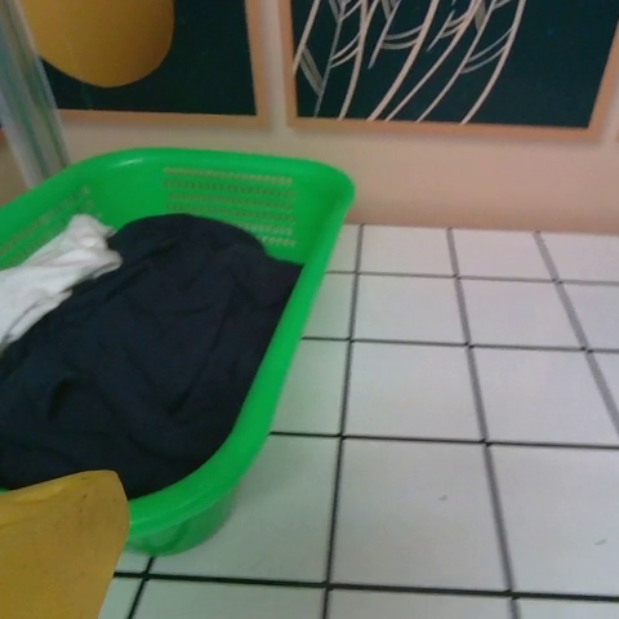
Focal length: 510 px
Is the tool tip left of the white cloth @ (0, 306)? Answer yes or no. no
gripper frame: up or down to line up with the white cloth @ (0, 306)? down
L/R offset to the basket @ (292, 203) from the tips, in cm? left by 7.7 centimetres
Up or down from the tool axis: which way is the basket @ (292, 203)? down
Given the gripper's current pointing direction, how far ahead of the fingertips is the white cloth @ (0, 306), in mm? 230 millimetres
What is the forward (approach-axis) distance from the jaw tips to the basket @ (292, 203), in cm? 41.1 centimetres
